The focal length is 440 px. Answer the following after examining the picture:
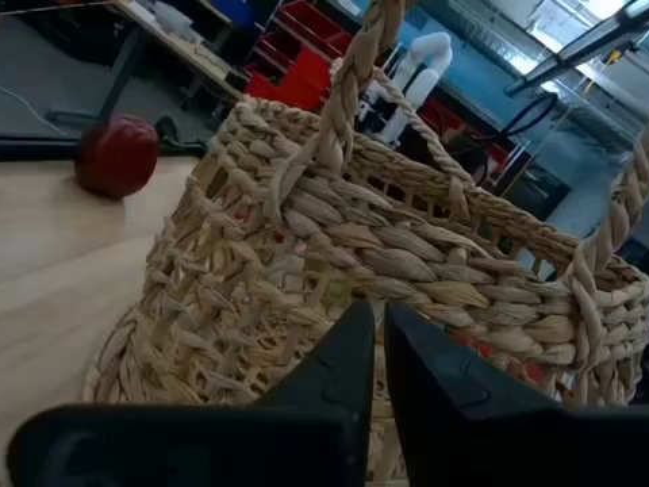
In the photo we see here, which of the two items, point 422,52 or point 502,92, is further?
point 502,92

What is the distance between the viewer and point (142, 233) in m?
0.442

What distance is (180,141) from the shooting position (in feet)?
2.429

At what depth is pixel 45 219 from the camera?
0.367 m

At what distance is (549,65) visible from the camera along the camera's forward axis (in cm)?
369.5

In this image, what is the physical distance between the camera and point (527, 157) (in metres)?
4.242

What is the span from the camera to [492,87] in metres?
4.239

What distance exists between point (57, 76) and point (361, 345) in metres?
3.681

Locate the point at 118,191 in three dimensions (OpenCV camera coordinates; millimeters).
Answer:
(-220, -56, 477)

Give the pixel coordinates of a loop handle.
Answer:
(348, 81)

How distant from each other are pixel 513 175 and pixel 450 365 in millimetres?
4660

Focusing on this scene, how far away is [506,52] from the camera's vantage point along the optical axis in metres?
4.074

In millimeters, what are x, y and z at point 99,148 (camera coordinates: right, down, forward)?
(-230, -97, 457)

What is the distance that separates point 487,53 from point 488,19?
0.969 ft

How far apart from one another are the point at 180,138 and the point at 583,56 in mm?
3450

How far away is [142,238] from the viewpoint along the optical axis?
1.426 ft

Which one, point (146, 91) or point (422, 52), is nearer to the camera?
point (422, 52)

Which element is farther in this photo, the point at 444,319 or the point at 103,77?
the point at 103,77
